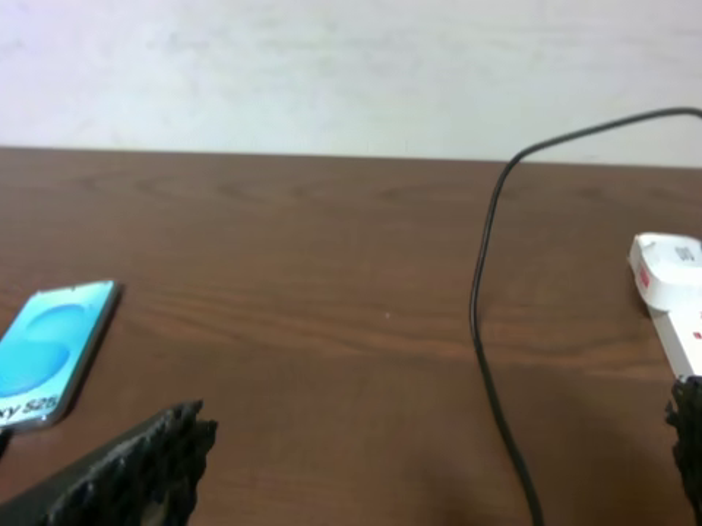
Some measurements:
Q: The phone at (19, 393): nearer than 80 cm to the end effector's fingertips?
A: yes
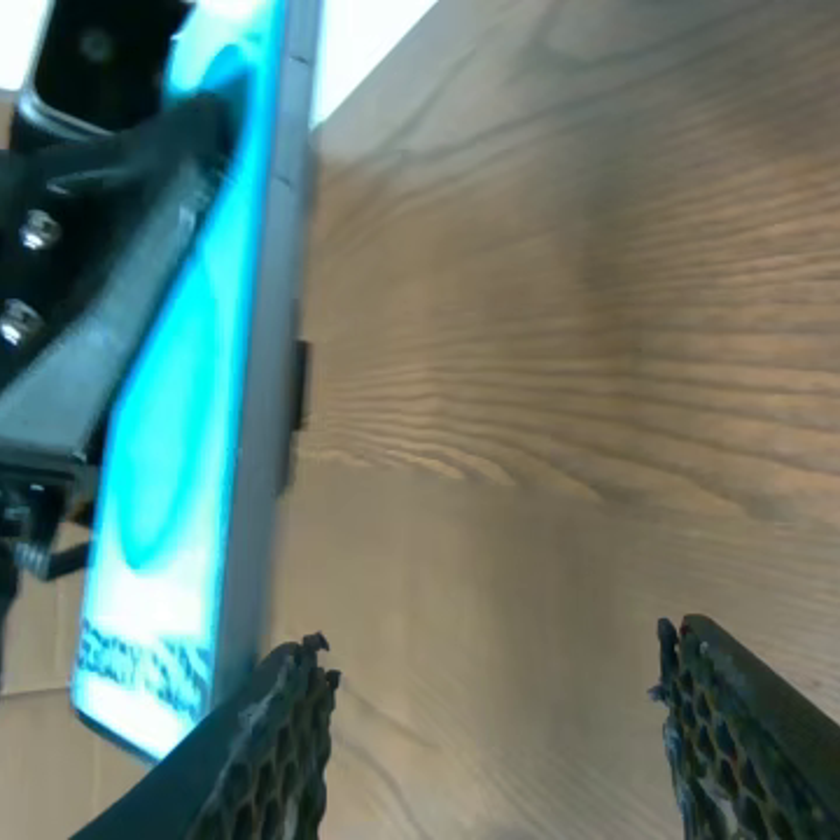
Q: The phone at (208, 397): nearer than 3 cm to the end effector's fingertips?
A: no
